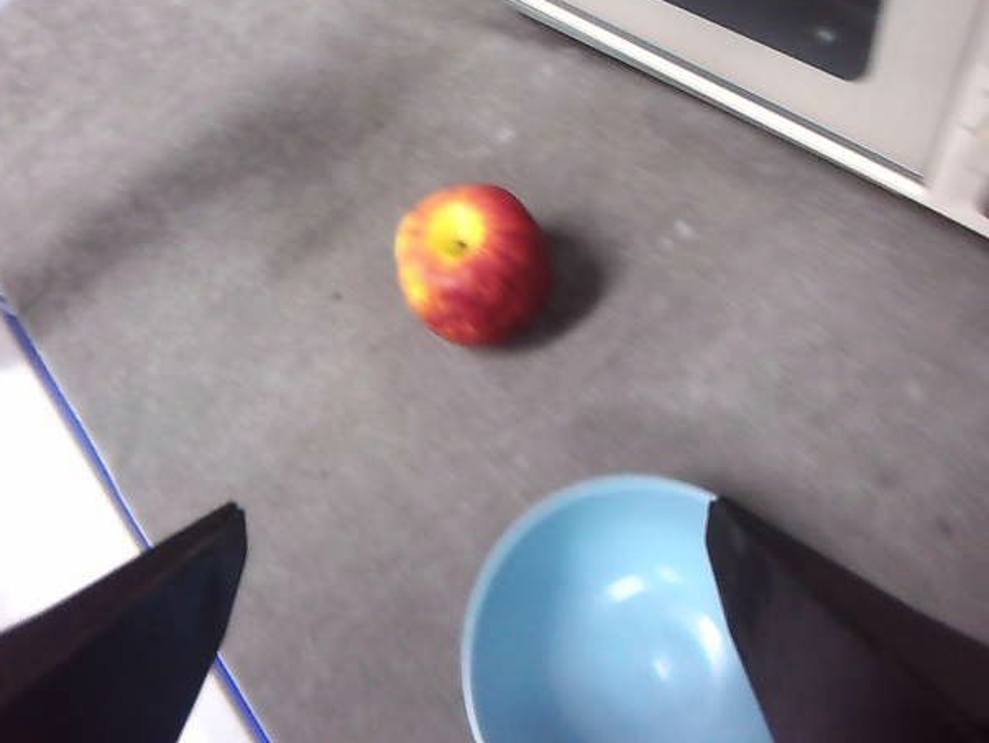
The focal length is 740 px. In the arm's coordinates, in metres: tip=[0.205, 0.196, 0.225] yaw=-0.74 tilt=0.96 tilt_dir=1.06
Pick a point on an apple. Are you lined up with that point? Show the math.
Apple: pixel (472, 265)
Going straight down, the gripper lands at: (624, 685)
Error right in the picture ≈ -0.044 m
Error up in the picture ≈ 0.162 m
Picture right, in the arm's axes = (cos(yaw), sin(yaw)) = (cos(-0.74), sin(-0.74)) = (0.738, -0.674)
Picture up, in the arm's axes = (-sin(yaw), cos(yaw)) = (0.674, 0.738)
Move = error right × picture right + error up × picture up = -0.044 × (0.738, -0.674) + 0.162 × (0.674, 0.738) = (0.077, 0.149) m
Target = tip + move = (0.205, 0.196) + (0.077, 0.149) = (0.282, 0.345) m
Length of the move = √(0.077² + 0.149²) = 0.168 m
Lined up (within 0.02 m)? 0.168 ≥ 0.02, so no
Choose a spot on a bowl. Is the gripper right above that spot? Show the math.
Bowl: pixel (611, 613)
Going straight down, the gripper lands at: (624, 685)
Error right in the picture ≈ -0.002 m
Error up in the picture ≈ 0.026 m
Picture right, in the arm's axes = (cos(yaw), sin(yaw)) = (cos(-0.74), sin(-0.74)) = (0.738, -0.674)
Picture up, in the arm's axes = (-sin(yaw), cos(yaw)) = (0.674, 0.738)
Move = error right × picture right + error up × picture up = -0.002 × (0.738, -0.674) + 0.026 × (0.674, 0.738) = (0.016, 0.021) m
Target = tip + move = (0.205, 0.196) + (0.016, 0.021) = (0.221, 0.217) m
Length of the move = √(0.016² + 0.021²) = 0.026 m
Lined up (within 0.02 m)? 0.026 ≥ 0.02, so no
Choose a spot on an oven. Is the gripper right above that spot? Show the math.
Oven: pixel (792, 38)
Going straight down, the gripper lands at: (624, 685)
Error right in the picture ≈ 0.102 m
Error up in the picture ≈ 0.235 m
Picture right, in the arm's axes = (cos(yaw), sin(yaw)) = (cos(-0.74), sin(-0.74)) = (0.738, -0.674)
Picture up, in the arm's axes = (-sin(yaw), cos(yaw)) = (0.674, 0.738)
Move = error right × picture right + error up × picture up = 0.102 × (0.738, -0.674) + 0.235 × (0.674, 0.738) = (0.234, 0.105) m
Target = tip + move = (0.205, 0.196) + (0.234, 0.105) = (0.439, 0.301) m
Length of the move = √(0.234² + 0.105²) = 0.256 m
Lined up (within 0.02 m)? 0.256 ≥ 0.02, so no
